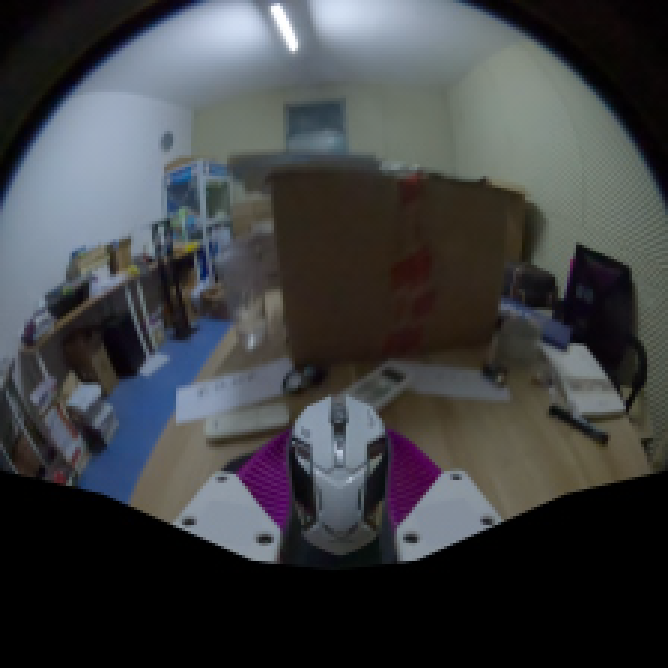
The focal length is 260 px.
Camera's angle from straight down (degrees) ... 62°
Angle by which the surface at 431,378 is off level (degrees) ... 2°
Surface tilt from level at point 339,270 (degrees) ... 89°
